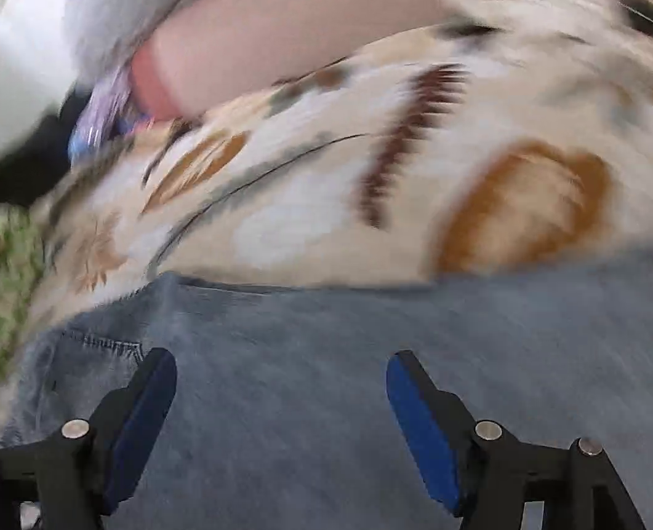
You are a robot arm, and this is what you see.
[request] Estimate the distance between the camera and the surface at column 170, row 129. Answer in cm. Digits only.
[reply] 54.2
[request] For the surface at column 372, row 292 and the surface at column 326, row 5, whose distance to the camera is larger?
[reply] surface at column 326, row 5
[request] Could you estimate how far the surface at column 277, row 303 is from the camera? Answer in cm. Digits only.
[reply] 25.4
[request] the surface at column 363, row 342 further than 30cm from cam
(Y/N)
[reply] N
[request] Along the viewing direction, how far away is the surface at column 434, row 281? Answer in cm. Digits only.
[reply] 23.9
[request] Distance of the surface at column 239, row 379 from the lens? Answer in cm. Digits only.
[reply] 22.5
